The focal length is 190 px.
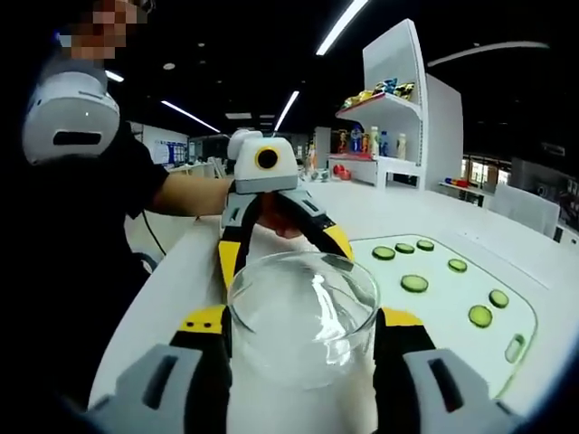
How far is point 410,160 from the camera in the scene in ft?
3.402

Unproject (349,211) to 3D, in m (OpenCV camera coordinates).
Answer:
(0.126, -0.018, 0.478)

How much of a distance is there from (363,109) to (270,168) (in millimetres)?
1239

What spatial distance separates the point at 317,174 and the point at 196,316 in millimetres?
1064

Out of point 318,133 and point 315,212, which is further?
point 318,133

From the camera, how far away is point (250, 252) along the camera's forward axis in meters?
0.260

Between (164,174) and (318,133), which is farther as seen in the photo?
(318,133)

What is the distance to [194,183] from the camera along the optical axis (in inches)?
13.25

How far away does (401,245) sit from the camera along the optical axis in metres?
0.266

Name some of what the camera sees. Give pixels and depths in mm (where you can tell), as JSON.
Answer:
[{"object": "board", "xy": [452, 316]}, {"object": "petri dish", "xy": [303, 303], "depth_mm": 125}]

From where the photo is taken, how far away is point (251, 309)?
115 mm

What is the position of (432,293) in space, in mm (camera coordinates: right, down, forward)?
(142, 81, 157)

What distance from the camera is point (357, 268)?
0.142 metres

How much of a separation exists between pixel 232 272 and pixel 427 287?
0.636 ft

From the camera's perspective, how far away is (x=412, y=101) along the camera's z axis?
90.3 cm

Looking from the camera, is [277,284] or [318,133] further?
[318,133]

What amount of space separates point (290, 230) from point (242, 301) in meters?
0.139

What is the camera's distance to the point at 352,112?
1248 mm
